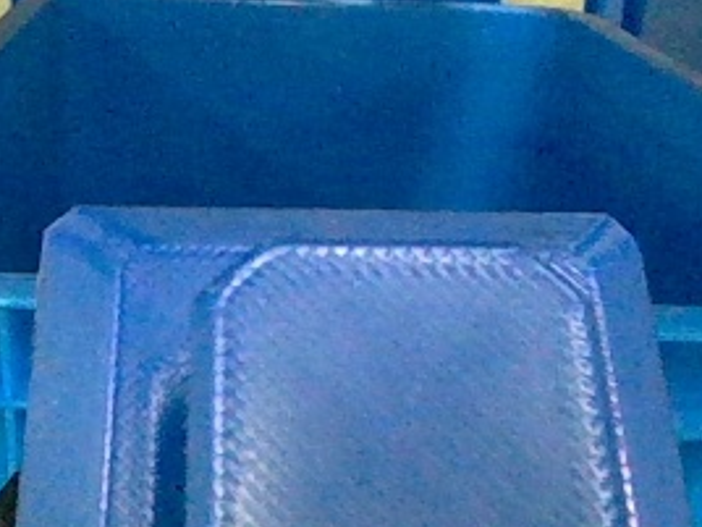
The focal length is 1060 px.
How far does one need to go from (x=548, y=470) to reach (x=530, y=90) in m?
0.594

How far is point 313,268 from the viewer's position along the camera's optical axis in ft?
0.214

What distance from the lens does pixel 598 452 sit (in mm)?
66

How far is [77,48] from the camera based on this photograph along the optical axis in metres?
0.607

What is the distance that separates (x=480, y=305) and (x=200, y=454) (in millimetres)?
20

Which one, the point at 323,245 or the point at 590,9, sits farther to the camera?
the point at 590,9

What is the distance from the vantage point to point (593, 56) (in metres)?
0.580

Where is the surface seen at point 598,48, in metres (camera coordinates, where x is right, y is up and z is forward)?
(0.129, 0.114, 0.578)

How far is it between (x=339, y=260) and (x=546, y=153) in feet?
1.920

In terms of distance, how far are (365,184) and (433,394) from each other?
0.595 m

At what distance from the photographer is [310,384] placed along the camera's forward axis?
63mm

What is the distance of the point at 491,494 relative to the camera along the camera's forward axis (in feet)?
0.206

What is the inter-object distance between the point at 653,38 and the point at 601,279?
0.873m

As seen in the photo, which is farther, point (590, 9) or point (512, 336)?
point (590, 9)

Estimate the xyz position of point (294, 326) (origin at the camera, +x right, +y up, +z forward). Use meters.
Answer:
(-0.003, -0.004, 0.064)

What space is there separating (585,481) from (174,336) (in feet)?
0.087

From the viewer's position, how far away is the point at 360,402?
6.3 centimetres

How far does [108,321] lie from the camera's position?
0.067m

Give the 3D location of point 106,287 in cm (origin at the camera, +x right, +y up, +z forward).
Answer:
(-1.6, -0.2, 6.7)

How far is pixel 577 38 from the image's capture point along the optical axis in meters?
0.603
